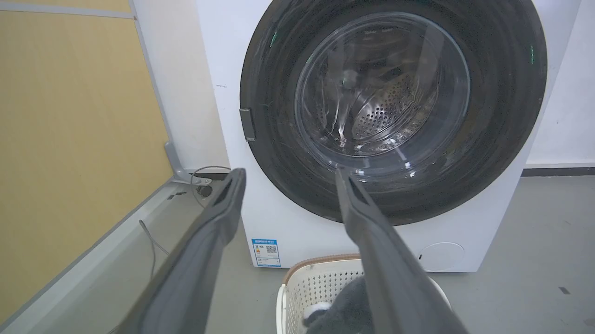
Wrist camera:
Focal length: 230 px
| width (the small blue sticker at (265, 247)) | 70 millimeters |
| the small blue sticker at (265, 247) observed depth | 620 millimeters |
